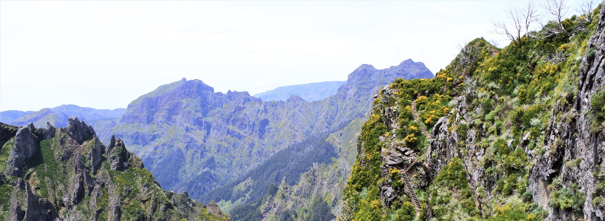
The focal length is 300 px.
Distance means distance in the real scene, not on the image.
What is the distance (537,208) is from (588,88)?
695 centimetres

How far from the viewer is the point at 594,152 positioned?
13.3 metres

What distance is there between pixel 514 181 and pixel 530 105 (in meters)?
6.19

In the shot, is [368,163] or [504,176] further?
[368,163]

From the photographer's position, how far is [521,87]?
2402 centimetres

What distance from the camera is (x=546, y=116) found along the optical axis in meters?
18.9

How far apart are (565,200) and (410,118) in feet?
85.6

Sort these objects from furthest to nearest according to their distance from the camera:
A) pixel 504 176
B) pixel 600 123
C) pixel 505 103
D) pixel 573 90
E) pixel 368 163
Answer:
pixel 368 163 > pixel 505 103 > pixel 504 176 > pixel 573 90 > pixel 600 123

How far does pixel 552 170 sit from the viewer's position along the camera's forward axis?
15812 millimetres

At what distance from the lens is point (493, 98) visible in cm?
2680

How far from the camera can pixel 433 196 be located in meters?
28.1

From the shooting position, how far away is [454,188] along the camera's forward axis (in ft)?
87.4

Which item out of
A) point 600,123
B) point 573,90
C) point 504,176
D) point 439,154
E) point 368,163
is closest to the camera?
point 600,123

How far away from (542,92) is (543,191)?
28.0 ft

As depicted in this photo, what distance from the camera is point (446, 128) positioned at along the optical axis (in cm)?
3042

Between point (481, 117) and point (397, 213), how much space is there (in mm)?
13369

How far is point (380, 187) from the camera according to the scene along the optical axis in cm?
3803

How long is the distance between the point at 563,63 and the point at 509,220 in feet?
42.9

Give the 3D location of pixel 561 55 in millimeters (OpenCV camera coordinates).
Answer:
(20095, -4239, 22906)

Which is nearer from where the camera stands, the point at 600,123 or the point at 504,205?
the point at 600,123

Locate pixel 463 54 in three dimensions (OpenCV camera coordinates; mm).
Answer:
(21490, -7485, 39312)

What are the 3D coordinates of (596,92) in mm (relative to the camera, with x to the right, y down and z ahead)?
(14002, -862, 14062)

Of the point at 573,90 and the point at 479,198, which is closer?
the point at 573,90
